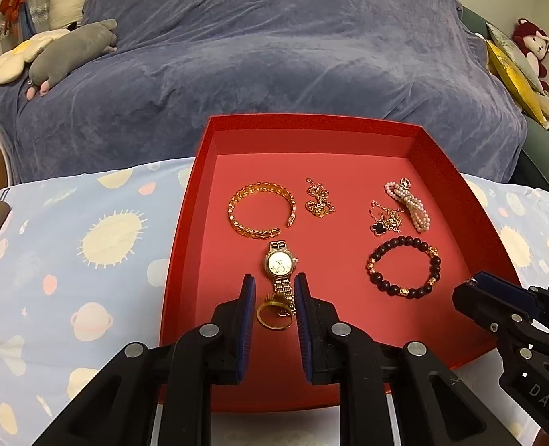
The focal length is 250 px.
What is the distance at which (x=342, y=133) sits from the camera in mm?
248

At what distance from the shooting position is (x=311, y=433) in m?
0.105

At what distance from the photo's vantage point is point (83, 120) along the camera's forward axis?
1.773 feet

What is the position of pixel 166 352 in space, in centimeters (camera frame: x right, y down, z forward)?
(-3.7, 4.4, 7.1)

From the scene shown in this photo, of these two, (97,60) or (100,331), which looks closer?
(100,331)

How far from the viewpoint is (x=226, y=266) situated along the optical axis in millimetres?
179

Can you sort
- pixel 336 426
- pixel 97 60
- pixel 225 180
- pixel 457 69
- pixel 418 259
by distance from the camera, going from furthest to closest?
pixel 457 69 → pixel 97 60 → pixel 225 180 → pixel 418 259 → pixel 336 426

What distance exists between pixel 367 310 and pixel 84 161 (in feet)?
2.858

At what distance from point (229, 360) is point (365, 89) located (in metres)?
0.689

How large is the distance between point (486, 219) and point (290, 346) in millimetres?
187

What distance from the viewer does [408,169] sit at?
10.20 inches

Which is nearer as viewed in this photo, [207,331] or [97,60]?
[207,331]

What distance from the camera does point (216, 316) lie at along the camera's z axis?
0.286 feet

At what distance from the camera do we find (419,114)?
23.56 inches

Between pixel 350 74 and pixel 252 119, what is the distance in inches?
19.05

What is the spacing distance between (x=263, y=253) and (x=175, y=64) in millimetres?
631

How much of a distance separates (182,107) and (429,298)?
0.659 meters

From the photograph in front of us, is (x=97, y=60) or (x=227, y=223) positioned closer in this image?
(x=227, y=223)

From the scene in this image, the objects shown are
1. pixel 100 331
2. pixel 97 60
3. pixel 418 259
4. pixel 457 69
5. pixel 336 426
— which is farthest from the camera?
pixel 457 69

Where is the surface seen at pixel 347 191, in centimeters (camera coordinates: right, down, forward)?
(7.0, -3.0, 23.3)

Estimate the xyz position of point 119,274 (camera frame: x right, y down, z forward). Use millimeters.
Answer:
(-122, 41, 165)

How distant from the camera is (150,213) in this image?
8.11 inches

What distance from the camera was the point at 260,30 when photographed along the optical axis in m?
0.702
